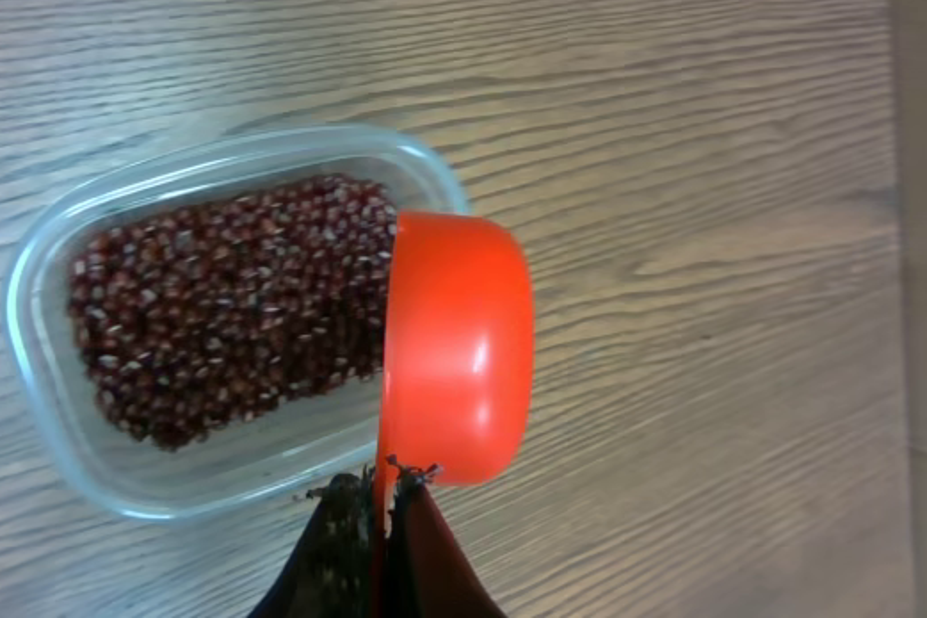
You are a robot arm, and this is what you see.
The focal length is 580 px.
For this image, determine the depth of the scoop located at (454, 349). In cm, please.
10.8 centimeters
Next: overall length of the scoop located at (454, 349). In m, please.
0.055 meters
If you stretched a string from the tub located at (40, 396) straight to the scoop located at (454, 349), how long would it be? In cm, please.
13.5 centimeters
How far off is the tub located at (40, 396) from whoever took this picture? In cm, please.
17.2 centimeters
